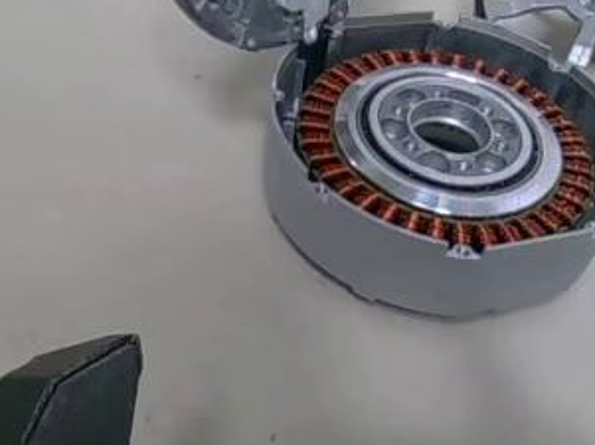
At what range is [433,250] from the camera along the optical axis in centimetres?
15.3

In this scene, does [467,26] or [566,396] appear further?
[467,26]

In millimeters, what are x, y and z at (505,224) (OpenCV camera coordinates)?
(43, 1, 164)

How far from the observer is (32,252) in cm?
16.6

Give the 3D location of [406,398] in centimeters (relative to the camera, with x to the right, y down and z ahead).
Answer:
(2.2, 3.6, 15.7)

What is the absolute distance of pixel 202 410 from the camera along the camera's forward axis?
14.9 cm

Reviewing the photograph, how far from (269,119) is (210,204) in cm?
2.6

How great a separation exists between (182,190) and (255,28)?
4.0 cm

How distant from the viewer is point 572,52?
218 mm

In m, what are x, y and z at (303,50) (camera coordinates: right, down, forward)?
(0.002, -0.040, 0.185)

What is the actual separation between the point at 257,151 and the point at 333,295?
0.146 ft

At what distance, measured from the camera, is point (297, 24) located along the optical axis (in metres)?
0.181

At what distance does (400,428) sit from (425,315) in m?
0.028

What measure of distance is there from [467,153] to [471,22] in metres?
0.040

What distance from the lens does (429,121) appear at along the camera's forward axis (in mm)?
184

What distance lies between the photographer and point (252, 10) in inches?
6.66

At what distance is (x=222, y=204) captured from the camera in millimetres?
182

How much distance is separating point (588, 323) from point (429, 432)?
4.9 centimetres

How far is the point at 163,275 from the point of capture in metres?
0.167
